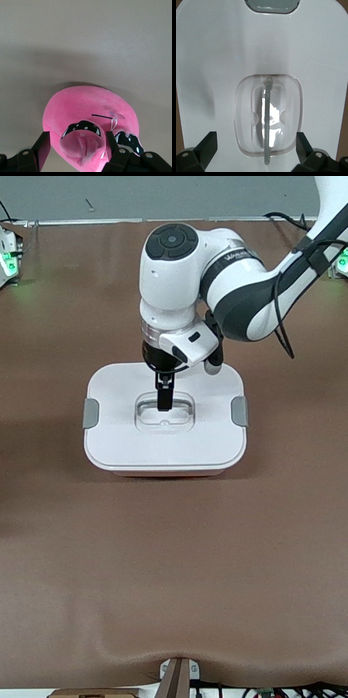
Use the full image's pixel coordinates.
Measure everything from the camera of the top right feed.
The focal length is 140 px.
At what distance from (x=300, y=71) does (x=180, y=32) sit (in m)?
0.153

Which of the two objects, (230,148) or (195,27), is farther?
(230,148)

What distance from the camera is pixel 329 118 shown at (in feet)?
0.682

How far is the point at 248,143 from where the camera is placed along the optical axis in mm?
201

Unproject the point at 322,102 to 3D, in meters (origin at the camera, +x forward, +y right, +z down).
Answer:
(0.201, 0.089, 0.024)

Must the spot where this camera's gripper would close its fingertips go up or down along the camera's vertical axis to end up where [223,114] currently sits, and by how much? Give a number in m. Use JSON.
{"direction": "up", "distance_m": 0.025}

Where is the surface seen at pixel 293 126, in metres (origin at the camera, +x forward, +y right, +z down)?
(0.206, 0.046, 0.061)

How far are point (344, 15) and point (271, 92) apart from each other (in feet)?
0.453

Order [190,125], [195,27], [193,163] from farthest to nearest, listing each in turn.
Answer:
[190,125]
[195,27]
[193,163]

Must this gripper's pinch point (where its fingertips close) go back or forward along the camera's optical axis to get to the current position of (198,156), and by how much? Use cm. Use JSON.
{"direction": "back", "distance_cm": 4.8}

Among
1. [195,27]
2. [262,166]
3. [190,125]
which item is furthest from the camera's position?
[262,166]

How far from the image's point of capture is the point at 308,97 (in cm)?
19.7

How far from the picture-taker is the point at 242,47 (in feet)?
0.560

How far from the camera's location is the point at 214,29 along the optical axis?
0.532 ft

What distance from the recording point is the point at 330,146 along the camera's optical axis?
22.0cm

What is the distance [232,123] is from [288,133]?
0.085 m

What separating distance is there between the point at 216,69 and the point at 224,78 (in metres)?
0.014

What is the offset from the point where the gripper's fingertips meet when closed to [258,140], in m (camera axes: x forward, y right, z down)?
(0.037, 0.001, 0.015)

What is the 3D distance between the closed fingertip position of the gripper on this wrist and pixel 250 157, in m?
0.061

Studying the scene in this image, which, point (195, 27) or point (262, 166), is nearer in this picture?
point (195, 27)

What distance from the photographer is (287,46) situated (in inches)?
6.95

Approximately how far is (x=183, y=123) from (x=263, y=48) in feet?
0.466

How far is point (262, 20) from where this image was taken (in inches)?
6.49

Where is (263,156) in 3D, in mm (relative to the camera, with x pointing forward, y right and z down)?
(206, 2, 105)

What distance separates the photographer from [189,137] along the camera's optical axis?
7.40 inches

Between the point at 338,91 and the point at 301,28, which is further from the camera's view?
the point at 338,91

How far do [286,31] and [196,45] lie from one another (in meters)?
0.109
